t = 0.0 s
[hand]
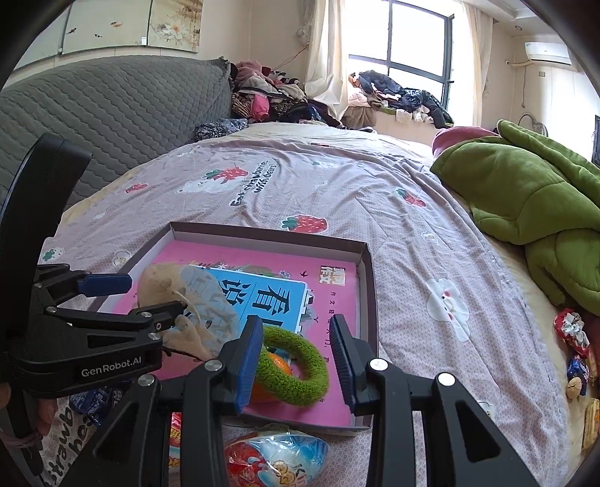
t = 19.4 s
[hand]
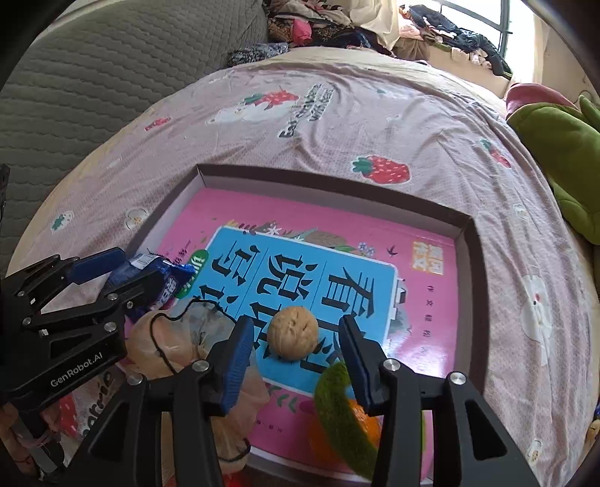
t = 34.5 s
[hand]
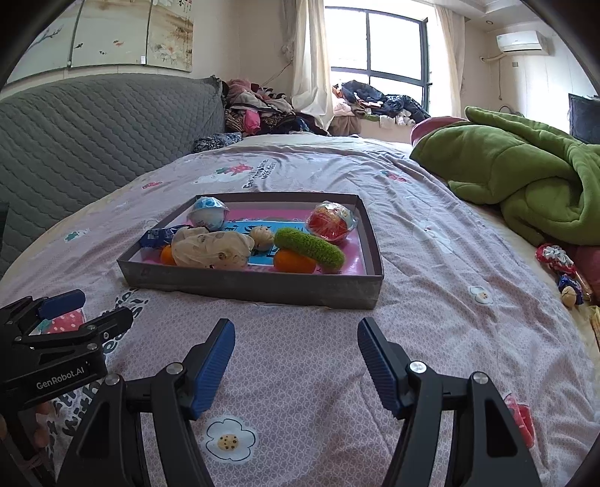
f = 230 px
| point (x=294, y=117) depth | 172.2 cm. |
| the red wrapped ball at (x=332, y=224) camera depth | 25.5 cm. |
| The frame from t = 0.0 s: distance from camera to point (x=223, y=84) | 120.1 cm. |
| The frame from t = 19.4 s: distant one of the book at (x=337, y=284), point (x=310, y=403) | The book at (x=337, y=284). |
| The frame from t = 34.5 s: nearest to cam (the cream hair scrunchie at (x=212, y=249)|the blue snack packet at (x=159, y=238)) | The cream hair scrunchie. |
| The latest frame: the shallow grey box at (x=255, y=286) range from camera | 20.4 cm. |
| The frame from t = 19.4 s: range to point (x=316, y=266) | 18.4 cm. |
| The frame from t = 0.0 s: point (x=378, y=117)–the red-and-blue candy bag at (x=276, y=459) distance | 283.7 cm. |
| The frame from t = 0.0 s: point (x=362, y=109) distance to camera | 204.5 cm. |
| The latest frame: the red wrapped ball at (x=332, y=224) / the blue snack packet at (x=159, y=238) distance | 21.7 cm. |
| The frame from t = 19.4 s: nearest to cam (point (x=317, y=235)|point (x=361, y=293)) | Point (x=361, y=293). |
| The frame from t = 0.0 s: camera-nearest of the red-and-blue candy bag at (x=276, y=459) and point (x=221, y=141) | The red-and-blue candy bag at (x=276, y=459). |
